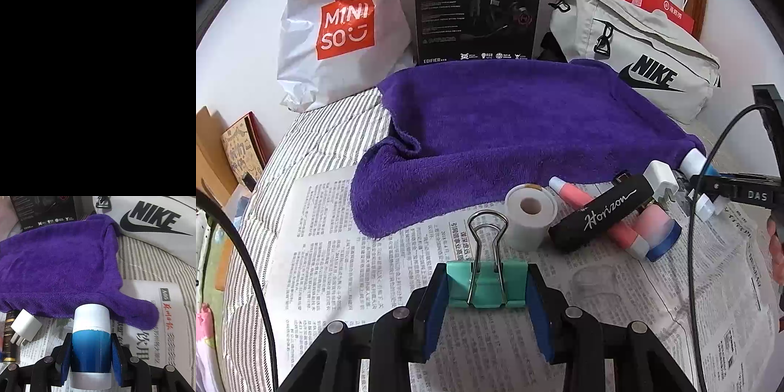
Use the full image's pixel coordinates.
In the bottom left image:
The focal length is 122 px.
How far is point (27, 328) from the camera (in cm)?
12.4
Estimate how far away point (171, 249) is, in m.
0.184
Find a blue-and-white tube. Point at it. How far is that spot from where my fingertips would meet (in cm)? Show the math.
Where the fingertips would meet: pixel (92, 339), depth ≈ 12.9 cm
Blue-and-white tube: pixel (91, 345), depth ≈ 8.9 cm
Forward = object depth - fingertip depth = 8.9 - 12.9 = -4.0 cm
Right of the fingertips ≈ -0.1 cm
Down from the fingertips ≈ -0.7 cm
Straight-line distance = √(forward² + right² + down²) = √((-4.0)² + (-0.1)² + (-0.7)²) = 4.1 cm
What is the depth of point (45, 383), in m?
0.051
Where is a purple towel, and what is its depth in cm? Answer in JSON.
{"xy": [49, 266], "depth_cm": 19.8}
